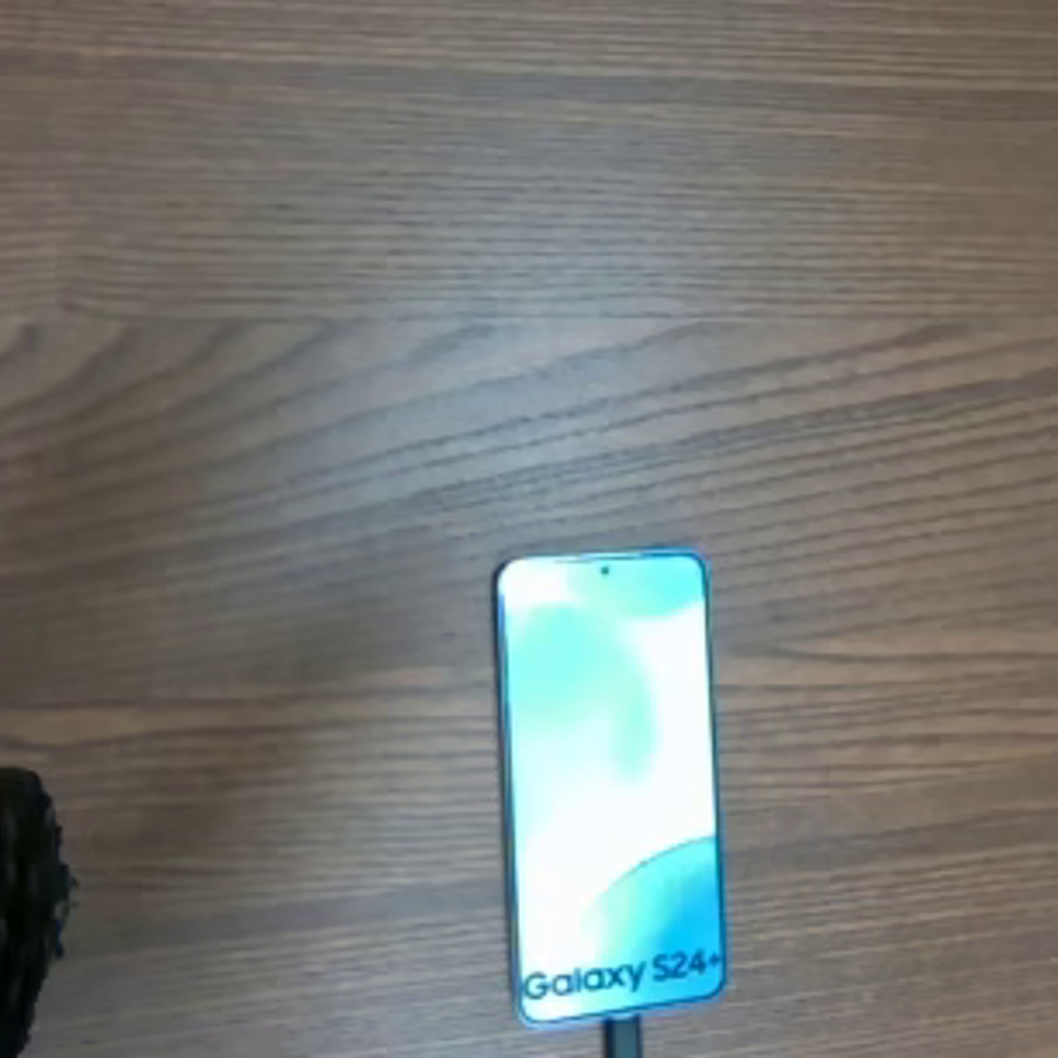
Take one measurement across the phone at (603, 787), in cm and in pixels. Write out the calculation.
True size ≈ 7.3 cm
Edge pixels: (505, 793), (713, 781)
Apparent size = √((713 - 505)² + (793 - 781)²) = 208 px
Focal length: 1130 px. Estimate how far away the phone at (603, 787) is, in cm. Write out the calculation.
Distance = focal length × true size / apparent size = 1130 × 7.3 / 208 = 39.7 cm
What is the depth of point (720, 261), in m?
0.42
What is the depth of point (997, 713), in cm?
43.8
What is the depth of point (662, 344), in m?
0.41
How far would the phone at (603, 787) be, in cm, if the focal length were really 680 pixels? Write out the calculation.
Distance = focal length × true size / apparent size = 680 × 7.3 / 208 = 23.9 cm
